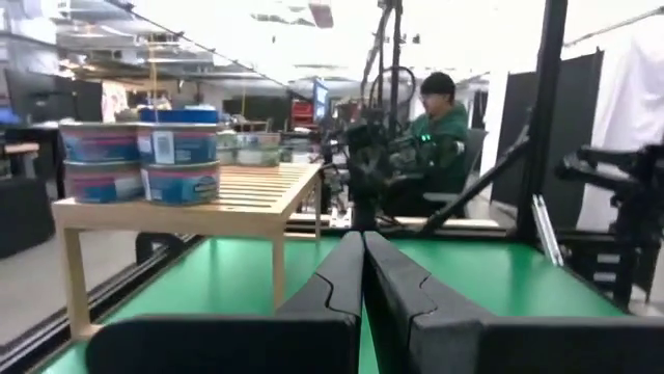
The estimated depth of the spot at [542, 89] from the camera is 2.1 feet.
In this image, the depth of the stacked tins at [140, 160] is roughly 1.2 feet.
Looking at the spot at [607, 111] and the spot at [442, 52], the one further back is the spot at [442, 52].
